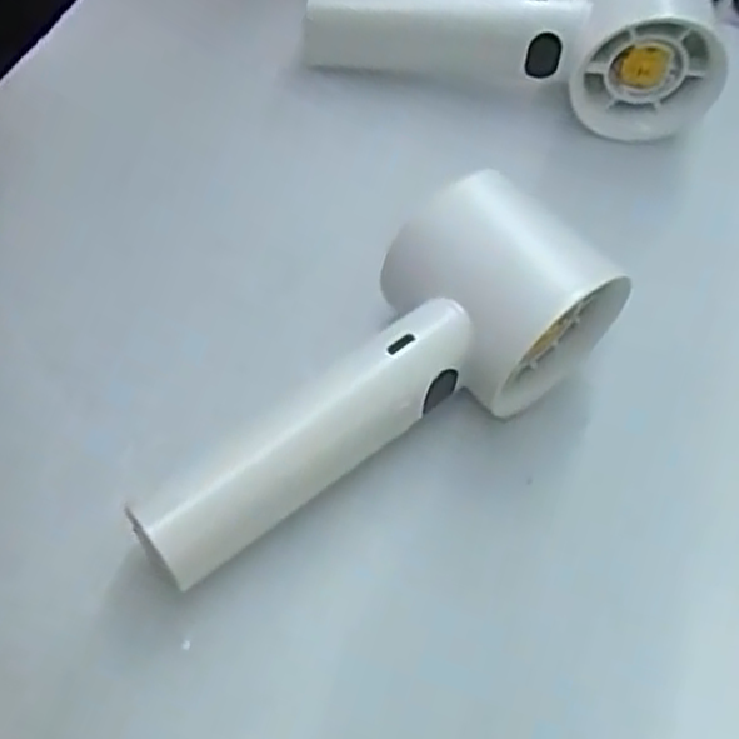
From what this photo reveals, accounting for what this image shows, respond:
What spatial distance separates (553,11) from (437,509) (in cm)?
19.7

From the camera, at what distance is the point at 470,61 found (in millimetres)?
371

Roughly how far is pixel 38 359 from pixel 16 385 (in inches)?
0.43

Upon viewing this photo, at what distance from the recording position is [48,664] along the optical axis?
0.241 meters

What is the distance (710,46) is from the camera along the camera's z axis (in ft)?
1.138

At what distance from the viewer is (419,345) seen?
261 mm

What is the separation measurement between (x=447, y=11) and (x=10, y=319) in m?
0.200

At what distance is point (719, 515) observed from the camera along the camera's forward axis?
0.362m

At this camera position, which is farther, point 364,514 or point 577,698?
point 577,698

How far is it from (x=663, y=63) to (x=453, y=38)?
81mm

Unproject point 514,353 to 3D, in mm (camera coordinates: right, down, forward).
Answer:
(42, -5, 266)

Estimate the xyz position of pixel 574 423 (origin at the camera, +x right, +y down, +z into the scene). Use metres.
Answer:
(0.070, 0.019, 0.313)

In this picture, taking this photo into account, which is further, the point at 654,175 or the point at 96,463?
the point at 654,175

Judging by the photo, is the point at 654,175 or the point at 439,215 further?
the point at 654,175

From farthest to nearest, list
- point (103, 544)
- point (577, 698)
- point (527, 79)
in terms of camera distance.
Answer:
point (527, 79)
point (577, 698)
point (103, 544)

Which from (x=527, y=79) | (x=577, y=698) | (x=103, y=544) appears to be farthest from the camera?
(x=527, y=79)

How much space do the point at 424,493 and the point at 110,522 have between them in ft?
0.301

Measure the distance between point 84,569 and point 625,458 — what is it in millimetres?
194

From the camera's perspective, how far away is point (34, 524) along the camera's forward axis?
258 millimetres

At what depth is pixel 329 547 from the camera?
0.262 m

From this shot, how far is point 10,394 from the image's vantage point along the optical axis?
0.906 ft

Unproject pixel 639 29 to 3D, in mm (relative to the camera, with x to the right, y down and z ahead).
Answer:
(100, -125, 341)

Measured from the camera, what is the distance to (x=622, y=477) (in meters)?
0.335
